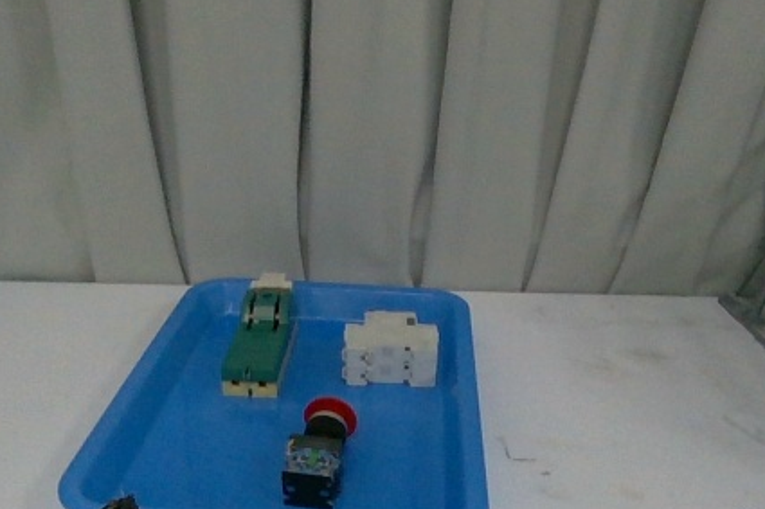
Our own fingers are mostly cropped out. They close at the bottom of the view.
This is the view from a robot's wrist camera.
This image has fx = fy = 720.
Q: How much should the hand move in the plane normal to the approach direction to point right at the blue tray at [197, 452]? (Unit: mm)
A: In the gripper's frame, pointing the fingers straight at the blue tray at [197, 452] calls for a shift of 122 millimeters left and 245 millimeters down.
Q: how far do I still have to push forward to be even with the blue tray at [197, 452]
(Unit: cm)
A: About 33.0 centimeters along the axis.
